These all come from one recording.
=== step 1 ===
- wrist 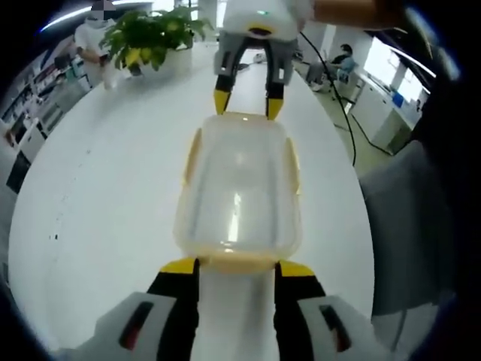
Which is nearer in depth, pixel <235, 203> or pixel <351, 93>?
Pixel <235, 203>.
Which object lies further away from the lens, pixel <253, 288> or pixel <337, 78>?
Pixel <337, 78>.
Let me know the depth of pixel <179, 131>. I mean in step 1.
Around 28.1 cm.
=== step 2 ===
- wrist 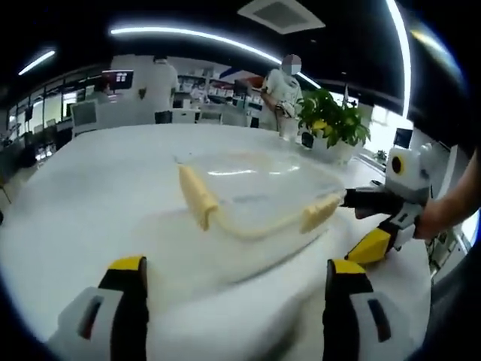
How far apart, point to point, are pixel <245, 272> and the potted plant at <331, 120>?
Around 64.2 cm.
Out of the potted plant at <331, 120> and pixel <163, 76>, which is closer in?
The potted plant at <331, 120>.
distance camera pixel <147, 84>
Around 157.1 cm.
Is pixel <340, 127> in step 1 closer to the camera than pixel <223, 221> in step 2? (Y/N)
N.
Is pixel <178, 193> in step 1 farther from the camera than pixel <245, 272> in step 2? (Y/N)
Y.
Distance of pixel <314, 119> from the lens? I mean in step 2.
Around 56.0 cm.
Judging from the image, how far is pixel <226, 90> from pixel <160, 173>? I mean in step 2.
Around 575.2 cm.
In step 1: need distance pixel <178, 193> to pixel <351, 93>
Around 416.6 cm.
